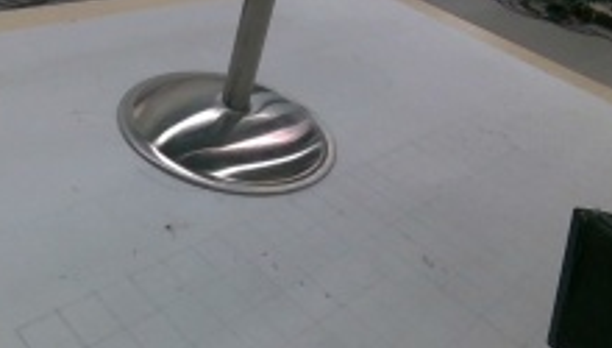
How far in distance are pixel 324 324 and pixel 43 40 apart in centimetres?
31.9

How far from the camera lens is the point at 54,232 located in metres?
0.290

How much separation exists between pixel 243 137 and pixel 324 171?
57 millimetres

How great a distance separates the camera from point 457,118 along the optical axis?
0.523 m

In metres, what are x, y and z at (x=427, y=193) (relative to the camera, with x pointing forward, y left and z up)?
(0.415, -0.077, -0.013)

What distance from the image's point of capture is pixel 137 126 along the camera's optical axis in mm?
381

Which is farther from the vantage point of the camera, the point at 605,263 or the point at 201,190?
the point at 201,190

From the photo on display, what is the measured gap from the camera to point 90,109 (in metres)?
0.389

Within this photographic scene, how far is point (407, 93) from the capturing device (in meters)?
0.540

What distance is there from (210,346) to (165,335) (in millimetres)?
20

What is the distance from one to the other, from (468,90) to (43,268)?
423 mm

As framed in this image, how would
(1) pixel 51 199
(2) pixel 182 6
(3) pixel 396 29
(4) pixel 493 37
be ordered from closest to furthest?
(1) pixel 51 199 < (2) pixel 182 6 < (3) pixel 396 29 < (4) pixel 493 37

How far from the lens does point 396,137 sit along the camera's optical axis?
0.469 m

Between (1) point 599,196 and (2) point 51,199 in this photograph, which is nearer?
(2) point 51,199

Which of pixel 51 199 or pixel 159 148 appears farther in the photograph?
pixel 159 148

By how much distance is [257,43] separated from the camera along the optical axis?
0.376 meters

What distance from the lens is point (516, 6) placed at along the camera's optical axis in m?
3.358

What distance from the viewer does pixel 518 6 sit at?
11.048 feet

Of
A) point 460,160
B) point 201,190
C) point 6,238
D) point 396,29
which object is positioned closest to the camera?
point 6,238

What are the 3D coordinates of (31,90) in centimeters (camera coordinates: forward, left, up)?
(38.8, 18.6, 5.7)

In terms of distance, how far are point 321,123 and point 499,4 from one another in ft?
10.282

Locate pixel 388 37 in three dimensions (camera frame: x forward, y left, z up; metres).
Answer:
(0.639, -0.079, 0.137)

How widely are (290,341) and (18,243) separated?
140mm
